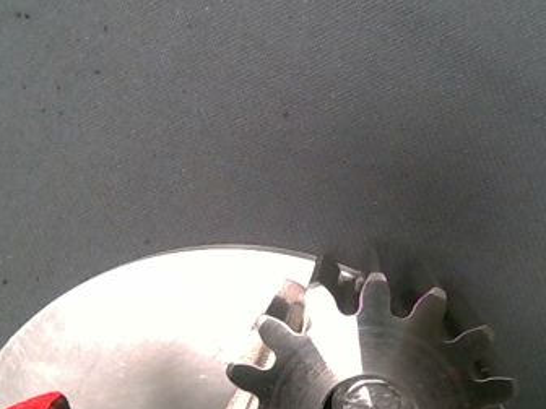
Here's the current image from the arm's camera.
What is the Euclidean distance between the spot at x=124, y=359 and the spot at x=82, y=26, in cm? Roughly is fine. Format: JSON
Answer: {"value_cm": 7}
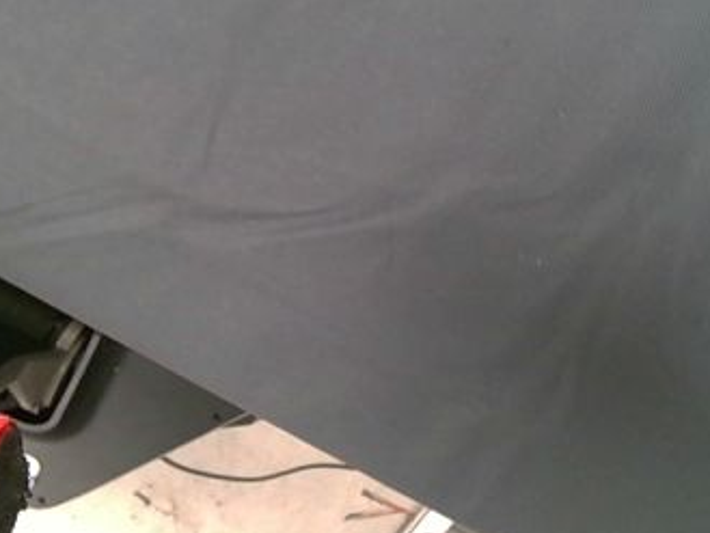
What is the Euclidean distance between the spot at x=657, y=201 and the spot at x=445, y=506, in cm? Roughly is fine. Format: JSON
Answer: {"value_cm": 16}
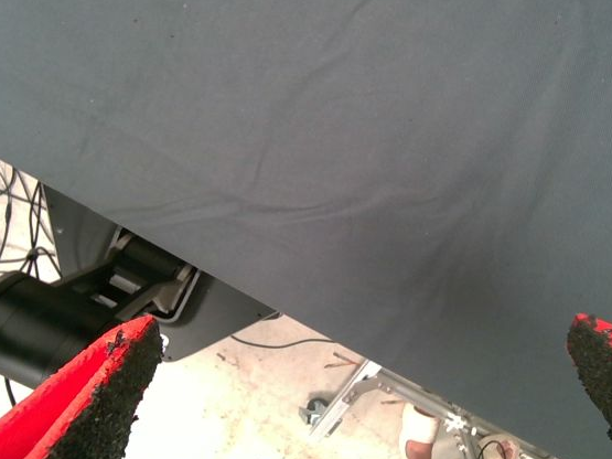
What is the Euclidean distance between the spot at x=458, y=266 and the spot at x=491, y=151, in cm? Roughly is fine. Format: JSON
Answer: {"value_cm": 9}
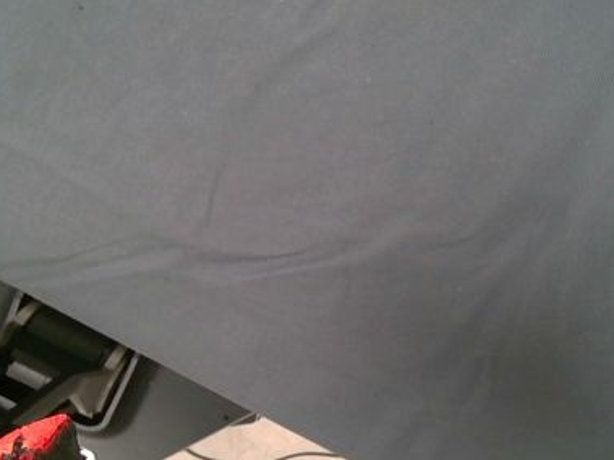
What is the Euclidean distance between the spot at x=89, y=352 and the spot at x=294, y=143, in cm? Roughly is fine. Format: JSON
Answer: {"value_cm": 70}
